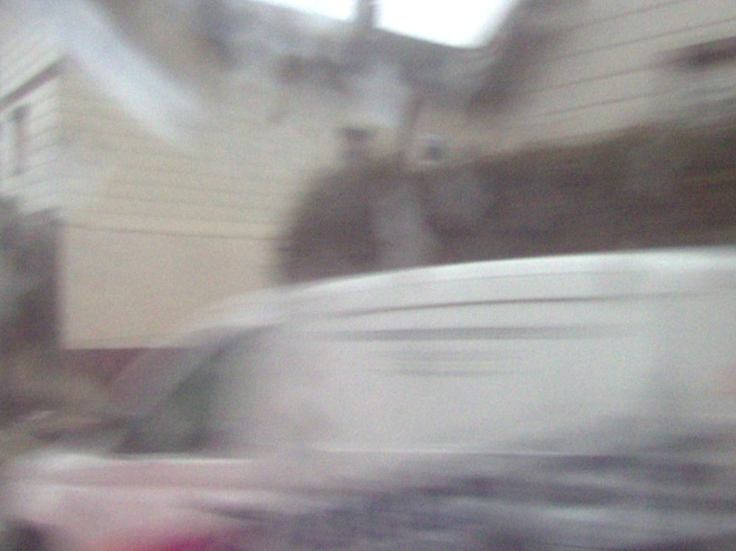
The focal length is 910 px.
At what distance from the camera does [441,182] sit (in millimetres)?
7641

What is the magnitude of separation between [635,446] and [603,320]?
0.39 meters

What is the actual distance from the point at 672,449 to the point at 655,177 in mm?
3962

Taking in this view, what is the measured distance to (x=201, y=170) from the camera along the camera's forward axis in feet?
54.8

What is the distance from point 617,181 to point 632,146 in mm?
246

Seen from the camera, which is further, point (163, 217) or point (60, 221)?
point (163, 217)

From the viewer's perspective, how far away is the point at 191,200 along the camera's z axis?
652 inches

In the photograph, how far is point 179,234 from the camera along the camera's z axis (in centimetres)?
1637

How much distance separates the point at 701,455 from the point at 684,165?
13.2 feet

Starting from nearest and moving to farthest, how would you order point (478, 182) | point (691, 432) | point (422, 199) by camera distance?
point (691, 432), point (478, 182), point (422, 199)

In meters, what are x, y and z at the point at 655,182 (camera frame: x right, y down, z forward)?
(1.91, -0.59, 6.10)

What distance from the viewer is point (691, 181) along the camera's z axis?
19.6 ft

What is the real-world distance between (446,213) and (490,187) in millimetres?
429

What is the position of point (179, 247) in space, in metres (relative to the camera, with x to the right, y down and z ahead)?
(-3.36, -0.47, 16.17)

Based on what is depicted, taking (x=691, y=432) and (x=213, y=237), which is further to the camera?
(x=213, y=237)

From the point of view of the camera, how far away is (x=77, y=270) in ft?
49.6

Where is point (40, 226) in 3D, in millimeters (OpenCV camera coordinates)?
(-5645, -814, 15667)

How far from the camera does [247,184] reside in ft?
56.6

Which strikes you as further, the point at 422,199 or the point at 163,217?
the point at 163,217

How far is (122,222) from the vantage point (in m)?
15.8

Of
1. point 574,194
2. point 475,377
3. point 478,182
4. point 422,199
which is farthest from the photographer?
point 422,199

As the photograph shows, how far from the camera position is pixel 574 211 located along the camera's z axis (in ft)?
21.9

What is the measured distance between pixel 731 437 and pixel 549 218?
4.54 m
